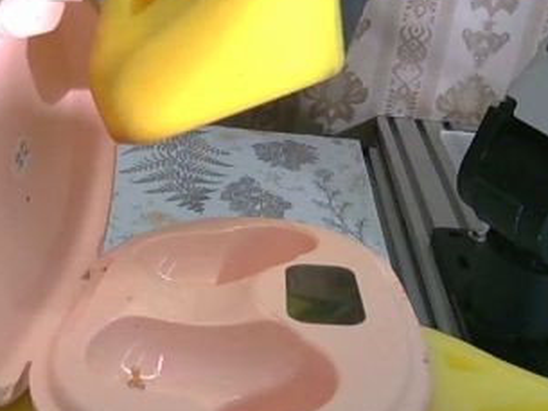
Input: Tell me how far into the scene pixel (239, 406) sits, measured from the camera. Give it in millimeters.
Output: The depth is 68 mm.
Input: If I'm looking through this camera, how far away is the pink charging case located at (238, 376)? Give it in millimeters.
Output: 70 mm, roughly.
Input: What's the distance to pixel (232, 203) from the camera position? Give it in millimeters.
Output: 576 mm.
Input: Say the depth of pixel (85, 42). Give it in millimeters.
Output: 89 mm from the camera.
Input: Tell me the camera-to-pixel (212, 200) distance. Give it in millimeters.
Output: 575 mm or so.
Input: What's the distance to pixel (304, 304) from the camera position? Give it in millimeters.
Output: About 77 mm from the camera.
